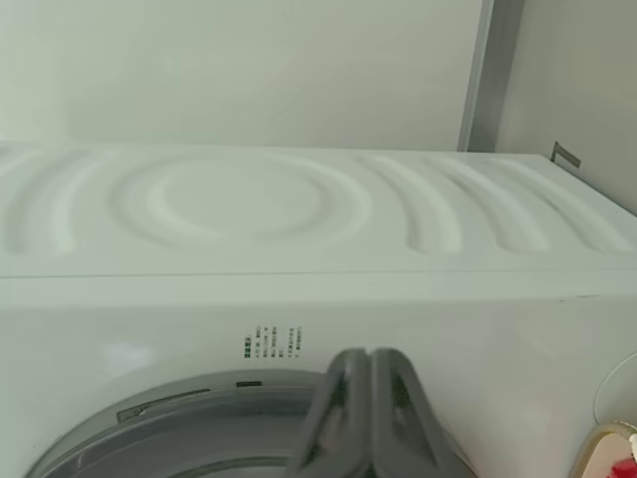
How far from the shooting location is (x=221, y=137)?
1.13 m

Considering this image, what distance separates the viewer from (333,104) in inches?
44.67

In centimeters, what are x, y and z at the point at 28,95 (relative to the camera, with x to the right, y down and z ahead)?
(-44.7, -21.6, 107.6)

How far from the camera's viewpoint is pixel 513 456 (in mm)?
581

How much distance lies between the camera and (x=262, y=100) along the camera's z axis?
112.1cm

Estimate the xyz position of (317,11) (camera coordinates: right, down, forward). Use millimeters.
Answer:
(0, -346, 1089)

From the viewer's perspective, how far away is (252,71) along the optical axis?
1104mm

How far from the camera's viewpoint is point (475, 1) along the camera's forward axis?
111.2cm

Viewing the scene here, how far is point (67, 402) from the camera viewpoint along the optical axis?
510 mm

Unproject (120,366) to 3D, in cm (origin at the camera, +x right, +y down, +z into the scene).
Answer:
(-15.6, 10.0, 50.6)

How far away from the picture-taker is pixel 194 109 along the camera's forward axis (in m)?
1.11

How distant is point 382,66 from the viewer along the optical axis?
3.692 feet
